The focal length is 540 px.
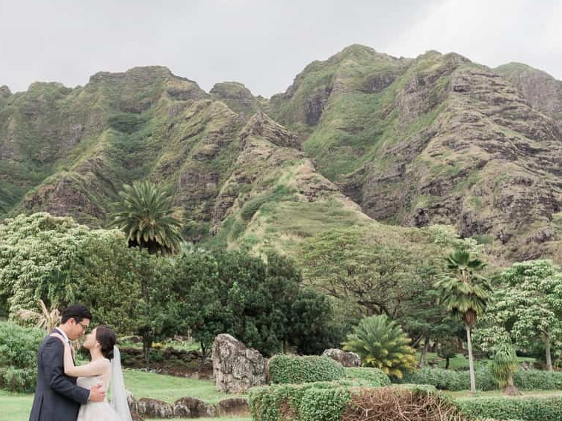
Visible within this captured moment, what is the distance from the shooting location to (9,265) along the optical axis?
127ft

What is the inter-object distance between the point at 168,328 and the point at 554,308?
107ft

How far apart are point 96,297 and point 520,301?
112ft

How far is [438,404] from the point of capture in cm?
1092

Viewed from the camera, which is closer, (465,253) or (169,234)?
(465,253)

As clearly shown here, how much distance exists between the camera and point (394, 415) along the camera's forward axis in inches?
406

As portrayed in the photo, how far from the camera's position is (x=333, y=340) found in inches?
1389

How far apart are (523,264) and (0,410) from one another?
1822 inches

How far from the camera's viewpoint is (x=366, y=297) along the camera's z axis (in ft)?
149

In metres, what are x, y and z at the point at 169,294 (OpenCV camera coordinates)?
(-6.86, 5.13, 32.18)

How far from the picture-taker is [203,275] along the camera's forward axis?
3269cm

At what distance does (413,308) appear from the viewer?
146 ft

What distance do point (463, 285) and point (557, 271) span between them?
26.1 m

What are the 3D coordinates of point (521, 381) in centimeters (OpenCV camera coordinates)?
(1516, 1105, 3605)

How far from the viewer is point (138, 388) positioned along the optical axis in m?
24.6

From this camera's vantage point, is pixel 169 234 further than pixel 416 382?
Yes

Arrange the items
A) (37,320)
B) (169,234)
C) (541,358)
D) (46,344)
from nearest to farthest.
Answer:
(46,344) < (37,320) < (169,234) < (541,358)

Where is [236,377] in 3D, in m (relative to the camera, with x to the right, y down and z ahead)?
(-2.06, 7.58, 23.95)

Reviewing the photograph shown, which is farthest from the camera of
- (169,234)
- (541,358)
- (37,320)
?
(541,358)

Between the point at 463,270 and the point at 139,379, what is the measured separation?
63.8 ft

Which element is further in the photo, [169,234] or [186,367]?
[169,234]

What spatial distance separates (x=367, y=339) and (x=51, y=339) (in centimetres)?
2842

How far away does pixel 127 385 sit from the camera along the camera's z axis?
81.8ft
